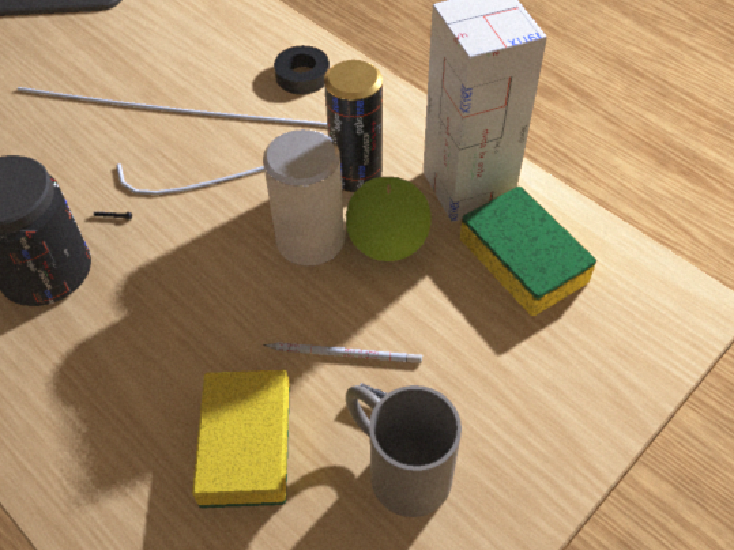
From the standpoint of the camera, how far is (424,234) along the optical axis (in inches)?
29.81

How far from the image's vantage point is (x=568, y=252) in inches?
29.60

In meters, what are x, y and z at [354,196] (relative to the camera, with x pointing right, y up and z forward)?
(-0.011, 0.072, 0.759)

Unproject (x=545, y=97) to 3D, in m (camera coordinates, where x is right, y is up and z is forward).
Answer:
(0.442, 0.441, 2.036)

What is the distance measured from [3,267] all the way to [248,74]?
369mm

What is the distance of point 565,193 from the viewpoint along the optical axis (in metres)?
0.838

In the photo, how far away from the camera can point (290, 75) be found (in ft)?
3.016

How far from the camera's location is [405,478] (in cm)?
58.7

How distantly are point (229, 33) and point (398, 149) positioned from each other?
0.909ft

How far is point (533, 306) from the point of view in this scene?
740mm

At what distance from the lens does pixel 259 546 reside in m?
0.637

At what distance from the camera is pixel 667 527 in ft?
4.634

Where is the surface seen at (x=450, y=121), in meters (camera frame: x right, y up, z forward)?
(0.074, 0.137, 0.735)

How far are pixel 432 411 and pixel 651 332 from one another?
240 mm

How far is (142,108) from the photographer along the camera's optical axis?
3.008 feet

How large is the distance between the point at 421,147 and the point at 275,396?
336mm

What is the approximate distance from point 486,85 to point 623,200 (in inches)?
49.19

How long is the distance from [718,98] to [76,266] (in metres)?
1.755
